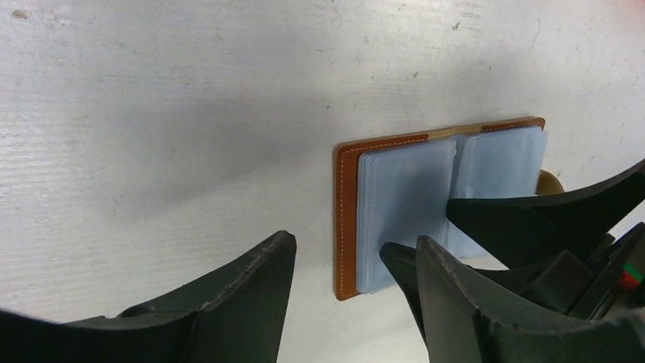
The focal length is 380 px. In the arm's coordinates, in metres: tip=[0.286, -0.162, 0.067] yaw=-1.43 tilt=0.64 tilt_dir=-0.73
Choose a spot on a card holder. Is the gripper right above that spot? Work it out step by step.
Card holder: pixel (348, 213)
Where the gripper would land: (299, 183)
Offset right in the image ~ 0.026 m
Offset up in the image ~ -0.023 m
Image right, in the arm's axes = (cos(yaw), sin(yaw)) = (cos(-1.43), sin(-1.43)) = (0.140, -0.990)
Image up, in the arm's axes = (-sin(yaw), cos(yaw)) = (0.990, 0.140)
Move = offset right * image right + offset up * image up = 0.026 * (0.140, -0.990) + (-0.023) * (0.990, 0.140) = (-0.019, -0.029) m
New position = tip + move = (0.286, -0.162) + (-0.019, -0.029) = (0.267, -0.191) m
Distance to move = sqrt((-0.019)**2 + (-0.029)**2) = 0.035 m
Lined up (within 0.02 m)? 0.035 >= 0.02, so no
